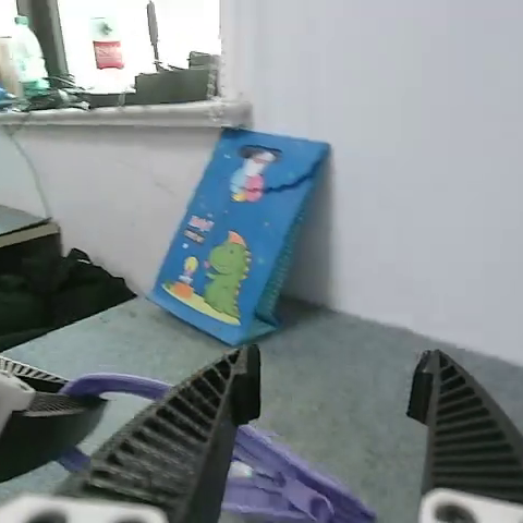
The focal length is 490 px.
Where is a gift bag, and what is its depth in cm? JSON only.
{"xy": [238, 233], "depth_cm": 61.8}
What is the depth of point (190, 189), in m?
0.819
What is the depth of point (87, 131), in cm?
101.9
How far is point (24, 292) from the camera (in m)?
1.036
